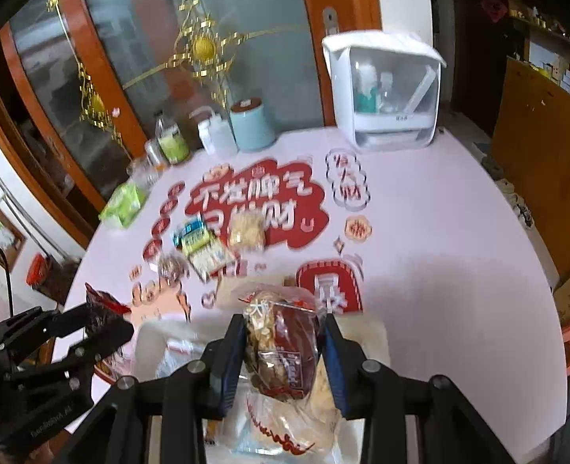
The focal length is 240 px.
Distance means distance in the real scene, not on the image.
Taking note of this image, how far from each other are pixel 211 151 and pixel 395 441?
76.0 cm

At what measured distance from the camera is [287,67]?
22.73 inches

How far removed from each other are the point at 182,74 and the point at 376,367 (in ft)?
2.595

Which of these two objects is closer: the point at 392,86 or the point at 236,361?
the point at 236,361

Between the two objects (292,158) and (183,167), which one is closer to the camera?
(292,158)

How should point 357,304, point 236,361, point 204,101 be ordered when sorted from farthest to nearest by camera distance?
1. point 204,101
2. point 357,304
3. point 236,361

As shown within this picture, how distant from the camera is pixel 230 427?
0.763ft

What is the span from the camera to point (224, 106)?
0.651 meters

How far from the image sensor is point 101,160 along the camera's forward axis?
30.60 inches

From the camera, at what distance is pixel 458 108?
2.235 meters

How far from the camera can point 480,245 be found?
1.127 feet

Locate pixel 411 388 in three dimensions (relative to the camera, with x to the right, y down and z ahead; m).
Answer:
(0.045, 0.053, 0.063)

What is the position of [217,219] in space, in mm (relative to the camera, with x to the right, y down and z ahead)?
(-143, -27, 498)

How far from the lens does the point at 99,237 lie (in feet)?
1.865

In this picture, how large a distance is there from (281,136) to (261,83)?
17.8 centimetres

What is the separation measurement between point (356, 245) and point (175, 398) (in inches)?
14.77

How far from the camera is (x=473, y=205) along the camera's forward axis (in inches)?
15.96

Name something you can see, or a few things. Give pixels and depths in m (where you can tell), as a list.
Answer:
- clear snack bag [282, 349]
- white tray [151, 337]: 0.281 m
